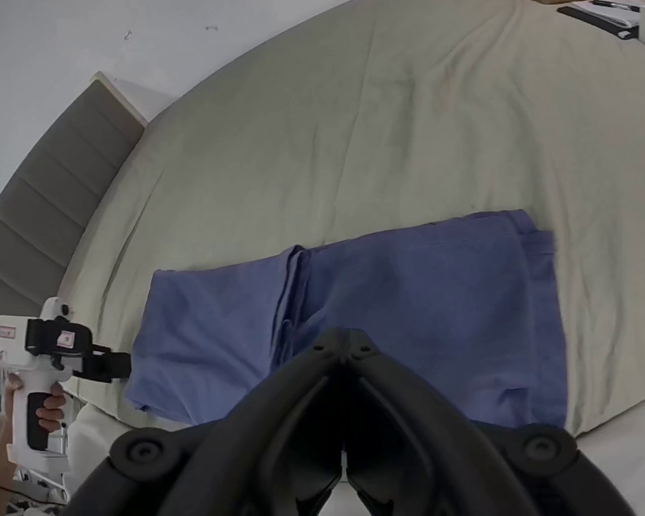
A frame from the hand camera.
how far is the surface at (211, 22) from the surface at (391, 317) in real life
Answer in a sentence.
The surface at (391, 317) and the surface at (211, 22) sit about 120.9 cm from each other.
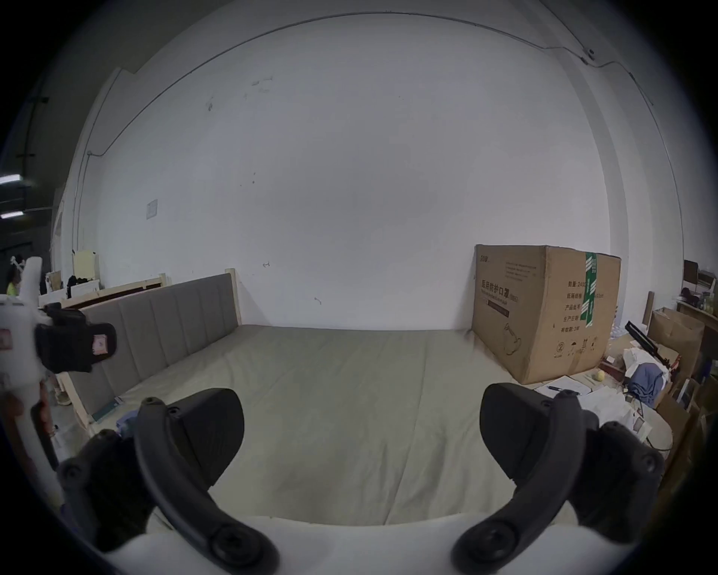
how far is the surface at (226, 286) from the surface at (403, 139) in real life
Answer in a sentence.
The surface at (403, 139) and the surface at (226, 286) sit about 139.2 cm from each other.
